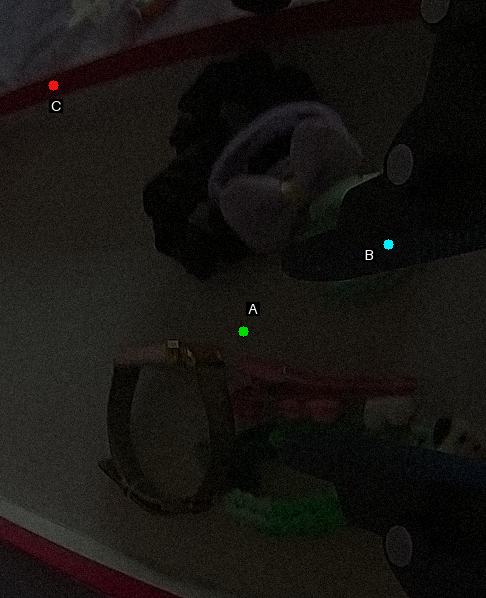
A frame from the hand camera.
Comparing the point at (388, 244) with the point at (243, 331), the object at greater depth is the point at (243, 331).
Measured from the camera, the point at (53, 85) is 9.8 inches away.
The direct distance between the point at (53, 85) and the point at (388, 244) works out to 8.7 inches.
